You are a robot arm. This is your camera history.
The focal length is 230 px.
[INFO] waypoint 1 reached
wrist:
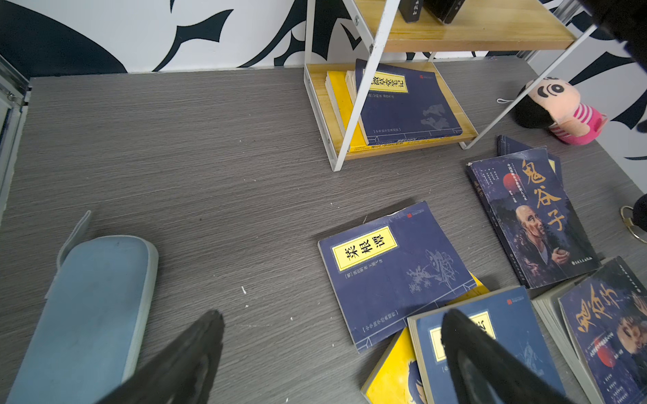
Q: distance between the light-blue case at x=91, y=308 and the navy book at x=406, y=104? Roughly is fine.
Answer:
I'd say 47cm.
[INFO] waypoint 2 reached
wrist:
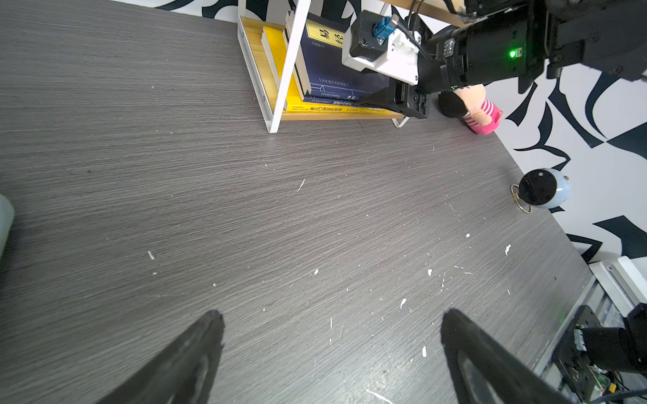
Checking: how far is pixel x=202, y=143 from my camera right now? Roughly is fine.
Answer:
31cm or so.
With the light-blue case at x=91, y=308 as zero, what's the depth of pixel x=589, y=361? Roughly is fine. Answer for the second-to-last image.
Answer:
By about 7cm.
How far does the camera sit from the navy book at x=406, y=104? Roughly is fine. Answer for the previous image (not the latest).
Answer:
Roughly 38cm.
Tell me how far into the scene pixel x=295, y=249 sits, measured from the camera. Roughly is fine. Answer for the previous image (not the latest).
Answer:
Its depth is about 32cm.
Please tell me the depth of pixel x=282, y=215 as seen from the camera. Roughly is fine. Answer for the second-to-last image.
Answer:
34cm from the camera.
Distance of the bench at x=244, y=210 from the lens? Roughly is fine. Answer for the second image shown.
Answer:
Depth: 29cm.
